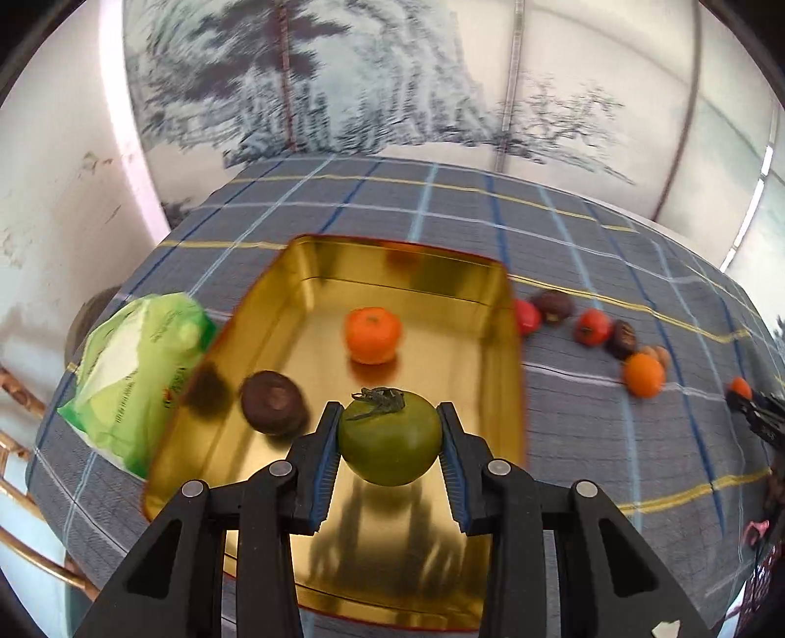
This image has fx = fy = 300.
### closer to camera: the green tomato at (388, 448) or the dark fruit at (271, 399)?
green tomato

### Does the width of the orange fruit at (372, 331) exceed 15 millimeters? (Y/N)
Y

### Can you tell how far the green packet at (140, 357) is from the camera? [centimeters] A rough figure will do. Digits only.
14

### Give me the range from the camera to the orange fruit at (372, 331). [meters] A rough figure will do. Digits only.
0.19

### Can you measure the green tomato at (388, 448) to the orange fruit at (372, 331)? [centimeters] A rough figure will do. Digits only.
11

